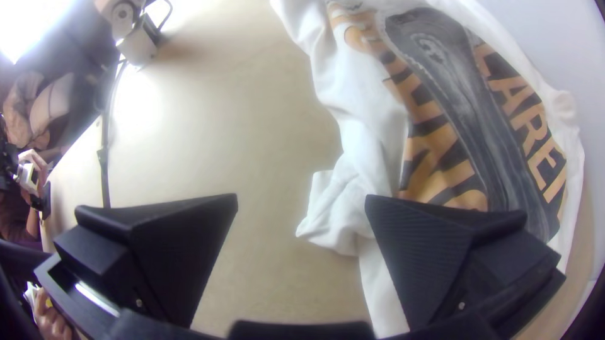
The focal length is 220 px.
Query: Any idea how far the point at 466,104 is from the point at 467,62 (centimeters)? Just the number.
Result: 8
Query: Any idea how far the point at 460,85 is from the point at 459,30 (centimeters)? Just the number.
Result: 9
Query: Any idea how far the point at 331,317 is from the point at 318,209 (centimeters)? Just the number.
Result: 10
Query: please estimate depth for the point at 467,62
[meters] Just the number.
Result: 0.22
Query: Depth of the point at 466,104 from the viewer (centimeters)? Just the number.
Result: 19
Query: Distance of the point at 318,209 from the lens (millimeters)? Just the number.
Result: 149
